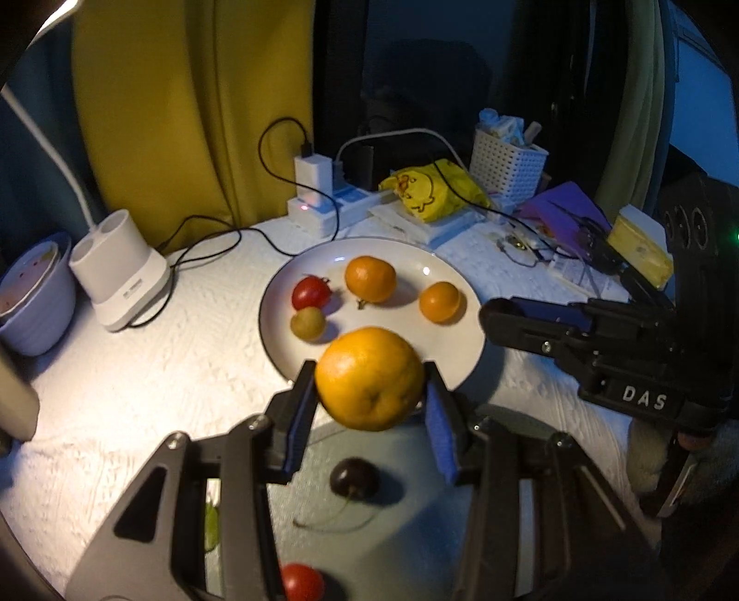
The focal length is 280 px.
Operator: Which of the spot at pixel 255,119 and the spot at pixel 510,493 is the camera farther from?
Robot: spot at pixel 255,119
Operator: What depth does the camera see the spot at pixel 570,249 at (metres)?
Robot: 0.302
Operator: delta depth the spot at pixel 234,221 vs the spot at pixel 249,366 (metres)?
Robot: 0.129
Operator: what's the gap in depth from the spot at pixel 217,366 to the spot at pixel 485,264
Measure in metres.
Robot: 0.112
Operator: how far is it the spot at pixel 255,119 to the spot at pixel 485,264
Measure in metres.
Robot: 0.307
